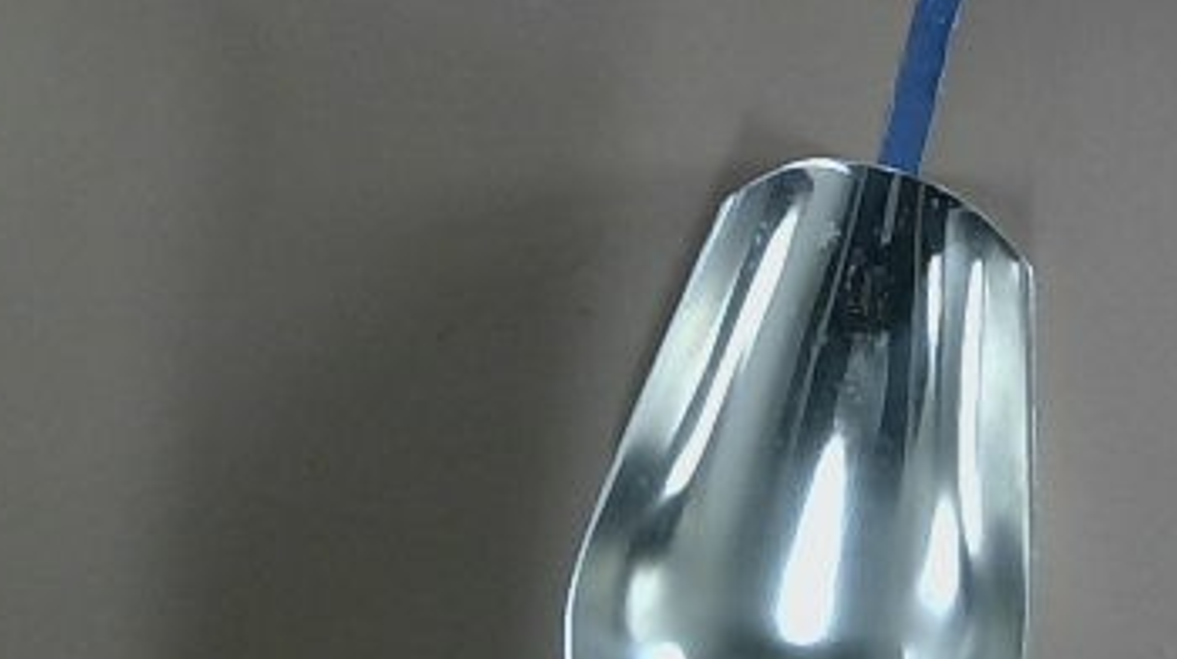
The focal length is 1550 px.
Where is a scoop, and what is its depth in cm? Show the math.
Position in the image: (802, 573)
Edges: (577, 570), (1028, 580)
Apparent size = √((1028 − 577)² + (580 − 570)²) = 451 px
Physical size ≈ 9.7 cm
Distance = focal length × physical size ÷ apparent size = 1550 × 9.7 ÷ 451 = 33.3 cm
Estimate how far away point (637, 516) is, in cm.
33.4
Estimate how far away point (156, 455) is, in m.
0.36
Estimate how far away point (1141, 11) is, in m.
0.35
